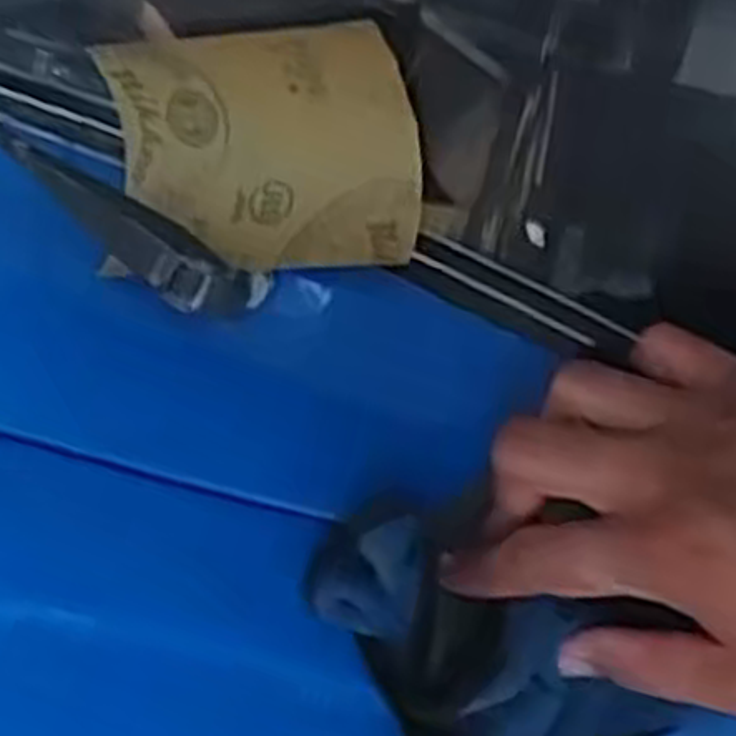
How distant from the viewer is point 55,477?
1.765ft

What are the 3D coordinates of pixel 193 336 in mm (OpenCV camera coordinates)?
(-73, -13, 550)

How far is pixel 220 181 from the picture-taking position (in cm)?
56.0

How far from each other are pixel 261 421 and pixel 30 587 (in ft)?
0.37

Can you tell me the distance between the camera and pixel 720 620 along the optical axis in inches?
15.85

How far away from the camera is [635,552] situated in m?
0.41

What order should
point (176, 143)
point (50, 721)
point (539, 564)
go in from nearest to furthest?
point (539, 564) → point (50, 721) → point (176, 143)

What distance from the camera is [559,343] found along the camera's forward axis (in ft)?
1.70

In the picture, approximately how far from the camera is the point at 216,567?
513 millimetres

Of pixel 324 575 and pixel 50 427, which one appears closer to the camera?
pixel 324 575

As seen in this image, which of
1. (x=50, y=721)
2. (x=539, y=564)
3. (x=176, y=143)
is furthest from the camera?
(x=176, y=143)

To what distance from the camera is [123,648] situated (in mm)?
504

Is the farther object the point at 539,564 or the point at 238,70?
the point at 238,70

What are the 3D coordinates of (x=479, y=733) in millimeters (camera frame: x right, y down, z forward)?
(38, 127, 441)

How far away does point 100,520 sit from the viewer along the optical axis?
1.731 ft

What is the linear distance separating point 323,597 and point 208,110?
0.698 feet

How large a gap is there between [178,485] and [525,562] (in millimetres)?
158

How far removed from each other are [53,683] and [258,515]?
0.10 metres

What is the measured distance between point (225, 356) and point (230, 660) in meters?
0.13

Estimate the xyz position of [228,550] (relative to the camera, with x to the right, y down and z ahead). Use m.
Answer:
(-0.055, 0.073, 0.515)

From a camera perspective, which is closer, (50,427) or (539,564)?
(539,564)

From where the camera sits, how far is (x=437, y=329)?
0.53 metres

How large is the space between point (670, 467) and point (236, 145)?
0.805 ft
